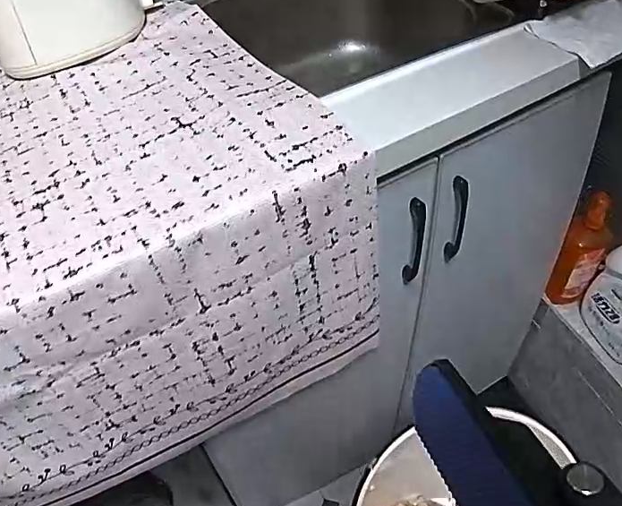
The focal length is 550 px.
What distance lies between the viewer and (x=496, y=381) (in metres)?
1.215

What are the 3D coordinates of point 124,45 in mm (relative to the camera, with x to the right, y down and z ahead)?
(-231, -265, 637)

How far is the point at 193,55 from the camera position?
59.7 centimetres

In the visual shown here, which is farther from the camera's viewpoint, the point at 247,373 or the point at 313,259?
the point at 247,373

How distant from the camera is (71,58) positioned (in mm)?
602

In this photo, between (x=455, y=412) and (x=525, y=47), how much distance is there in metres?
0.577

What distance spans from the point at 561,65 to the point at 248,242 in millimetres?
398

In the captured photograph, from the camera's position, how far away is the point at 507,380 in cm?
122.4

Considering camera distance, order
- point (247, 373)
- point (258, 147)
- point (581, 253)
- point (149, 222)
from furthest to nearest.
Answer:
1. point (581, 253)
2. point (247, 373)
3. point (258, 147)
4. point (149, 222)

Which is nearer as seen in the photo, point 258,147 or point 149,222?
point 149,222

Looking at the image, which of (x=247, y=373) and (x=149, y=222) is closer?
(x=149, y=222)

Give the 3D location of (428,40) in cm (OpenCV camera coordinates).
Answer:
(18.0, -30.0, 74.9)

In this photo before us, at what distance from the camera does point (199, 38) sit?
62.1cm

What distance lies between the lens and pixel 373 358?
2.509ft

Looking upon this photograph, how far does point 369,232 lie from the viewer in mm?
528

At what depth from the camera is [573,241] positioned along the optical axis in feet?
2.898

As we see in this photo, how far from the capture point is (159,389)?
0.516m

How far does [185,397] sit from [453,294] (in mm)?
400

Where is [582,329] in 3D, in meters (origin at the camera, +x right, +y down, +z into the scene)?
(0.522, 0.149, 0.954)

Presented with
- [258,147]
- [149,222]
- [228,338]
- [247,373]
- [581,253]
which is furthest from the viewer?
[581,253]

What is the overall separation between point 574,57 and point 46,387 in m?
0.644

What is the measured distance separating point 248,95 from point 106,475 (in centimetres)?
44.3

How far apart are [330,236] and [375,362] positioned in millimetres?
327
